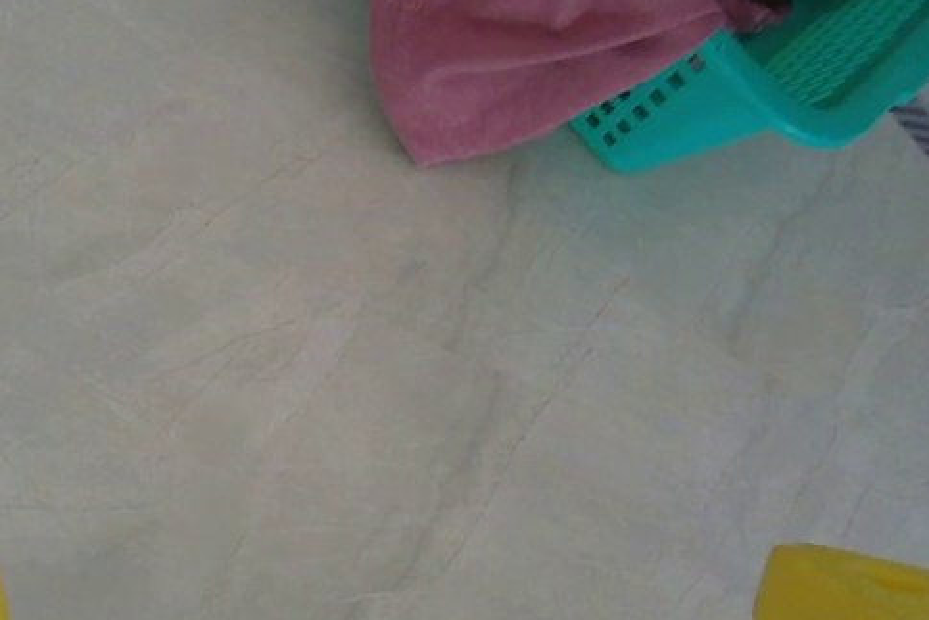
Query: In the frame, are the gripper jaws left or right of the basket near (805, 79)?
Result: Left
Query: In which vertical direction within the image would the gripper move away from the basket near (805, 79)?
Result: Down
